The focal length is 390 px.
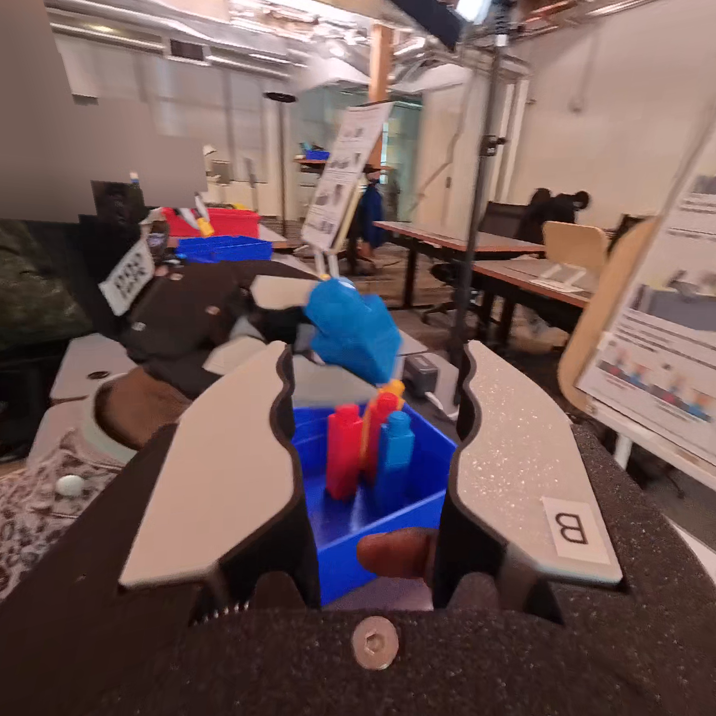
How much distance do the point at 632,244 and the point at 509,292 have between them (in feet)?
6.252

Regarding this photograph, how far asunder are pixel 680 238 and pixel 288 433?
482 mm

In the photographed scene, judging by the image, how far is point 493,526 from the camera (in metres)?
0.066

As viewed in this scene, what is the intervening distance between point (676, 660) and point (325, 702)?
4.6 cm

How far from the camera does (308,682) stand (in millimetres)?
46

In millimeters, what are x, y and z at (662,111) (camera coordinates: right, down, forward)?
(3112, -2492, 3897)

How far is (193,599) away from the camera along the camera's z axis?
0.059m

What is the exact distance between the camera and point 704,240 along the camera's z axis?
37.7cm

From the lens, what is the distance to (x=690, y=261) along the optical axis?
1.263 ft

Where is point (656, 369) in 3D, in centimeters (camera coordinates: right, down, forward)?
(31.8, 1.3, 39.9)

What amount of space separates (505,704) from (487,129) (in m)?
0.895

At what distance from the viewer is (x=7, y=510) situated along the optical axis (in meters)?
0.292

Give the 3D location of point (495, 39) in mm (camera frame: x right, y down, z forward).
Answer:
(250, -568, 712)

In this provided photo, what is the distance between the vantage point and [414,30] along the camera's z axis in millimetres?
4673

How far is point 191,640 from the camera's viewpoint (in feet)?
0.164

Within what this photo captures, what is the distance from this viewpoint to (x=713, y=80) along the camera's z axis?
3.531 meters

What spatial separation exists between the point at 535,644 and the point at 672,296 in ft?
1.557

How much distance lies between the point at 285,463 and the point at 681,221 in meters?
0.503
